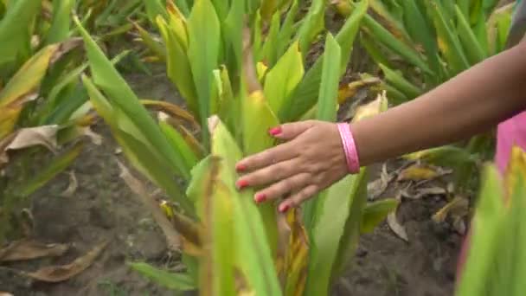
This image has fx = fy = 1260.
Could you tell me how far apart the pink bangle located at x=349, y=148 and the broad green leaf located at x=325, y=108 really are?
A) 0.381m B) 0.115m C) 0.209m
C
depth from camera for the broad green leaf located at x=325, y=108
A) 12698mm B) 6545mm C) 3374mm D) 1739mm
D
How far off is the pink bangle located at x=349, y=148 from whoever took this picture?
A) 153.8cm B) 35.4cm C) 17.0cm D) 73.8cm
A
